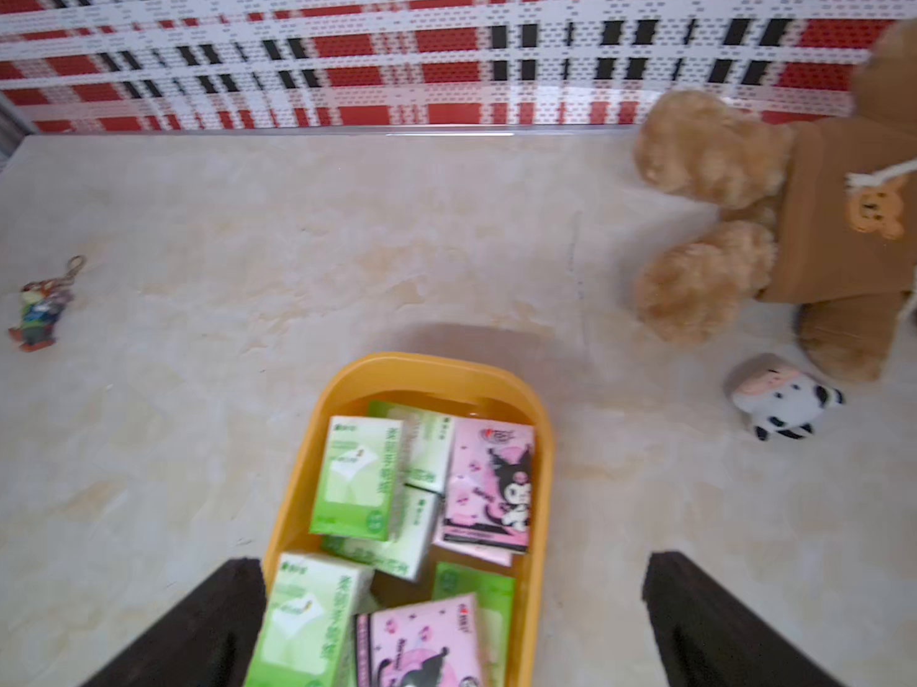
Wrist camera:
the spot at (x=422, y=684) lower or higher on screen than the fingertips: lower
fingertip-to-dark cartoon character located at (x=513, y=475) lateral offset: 0.041 m right
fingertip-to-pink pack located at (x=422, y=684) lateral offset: 0.015 m left
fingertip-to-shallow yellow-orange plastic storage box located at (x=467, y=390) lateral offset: 0.013 m right
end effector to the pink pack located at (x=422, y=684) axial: 0.066 m
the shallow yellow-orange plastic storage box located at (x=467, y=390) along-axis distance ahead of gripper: 0.206 m
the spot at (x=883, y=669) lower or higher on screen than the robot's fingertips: lower
